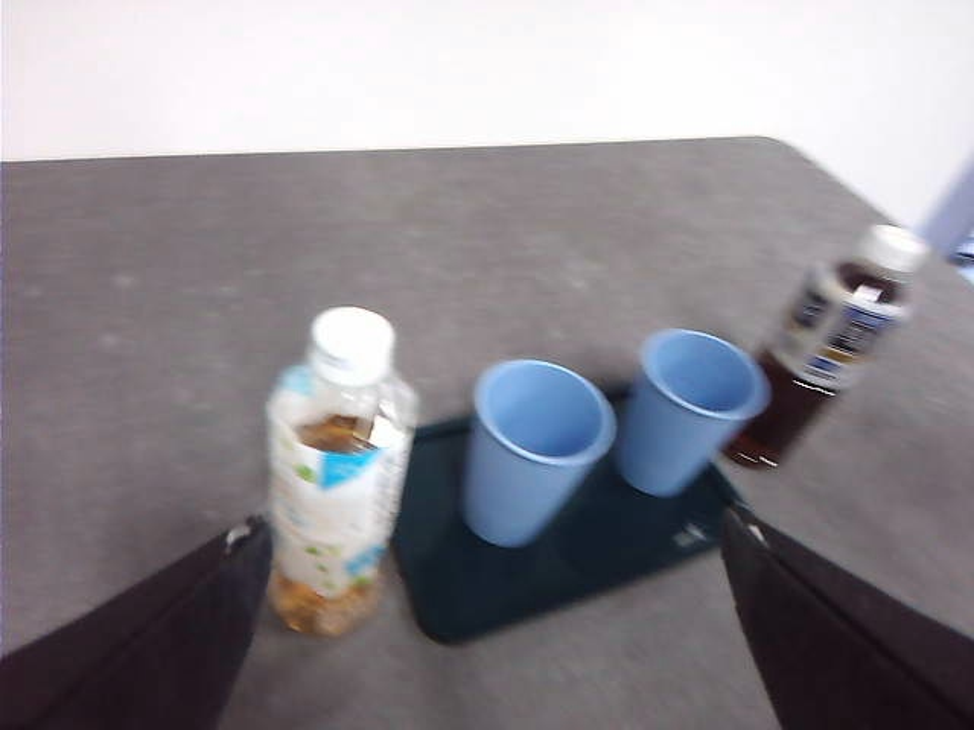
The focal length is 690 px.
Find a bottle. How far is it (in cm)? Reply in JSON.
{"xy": [854, 300], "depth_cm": 44.6}
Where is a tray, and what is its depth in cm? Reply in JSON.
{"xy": [614, 536], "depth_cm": 47.7}
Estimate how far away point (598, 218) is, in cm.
77.8
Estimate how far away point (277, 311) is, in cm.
56.9
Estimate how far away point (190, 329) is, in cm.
53.4
